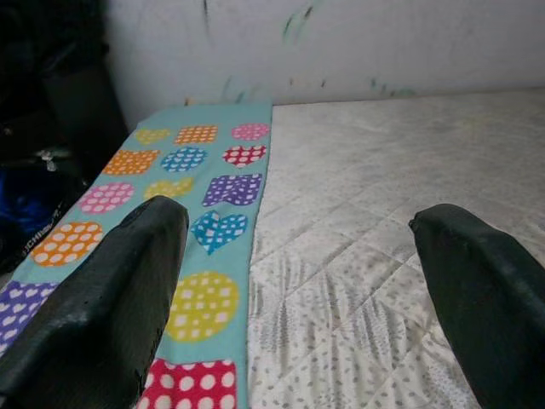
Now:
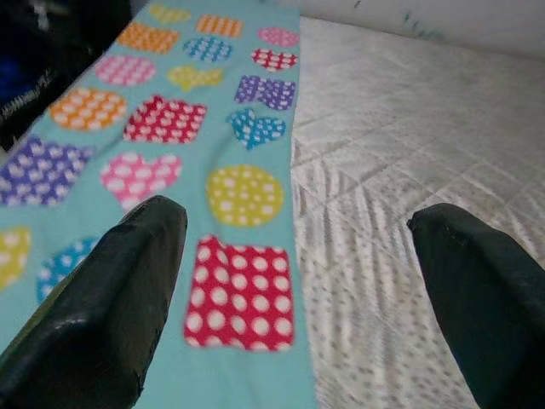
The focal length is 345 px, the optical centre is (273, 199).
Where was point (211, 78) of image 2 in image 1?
[182, 188]
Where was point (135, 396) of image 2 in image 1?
on the gripper
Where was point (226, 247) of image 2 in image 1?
[175, 368]
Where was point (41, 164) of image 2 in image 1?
[16, 308]
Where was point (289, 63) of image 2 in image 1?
[258, 155]
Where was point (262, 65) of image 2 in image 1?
[233, 162]
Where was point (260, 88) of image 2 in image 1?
[228, 186]
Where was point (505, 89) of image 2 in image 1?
[484, 129]
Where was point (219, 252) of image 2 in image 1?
[165, 377]
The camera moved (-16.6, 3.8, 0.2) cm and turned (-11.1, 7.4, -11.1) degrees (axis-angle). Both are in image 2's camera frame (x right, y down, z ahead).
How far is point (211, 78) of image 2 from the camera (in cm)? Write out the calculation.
In image 1: (182, 188)
Lens distortion: small
With the camera's turn undone = (182, 188) rotated by (11.1, -7.4, 11.1) degrees = (140, 95)
Parallax in x = 140 - 211 = -71 px
Pixels from centre = 140 - 273 = -133 px
Depth = (focal length × move right - pixels from centre × move ahead) / parallax = (345 × (-16.6) - (-133) × 0.2) / (-71) = (-5727 - (-26.6)) / (-71) = -5700.4 / (-71) = 80.3 cm
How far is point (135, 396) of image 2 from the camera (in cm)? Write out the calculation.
In image 1: it moves with the camera, so can't triangulate
Depth by eye ≈ 7.0 cm
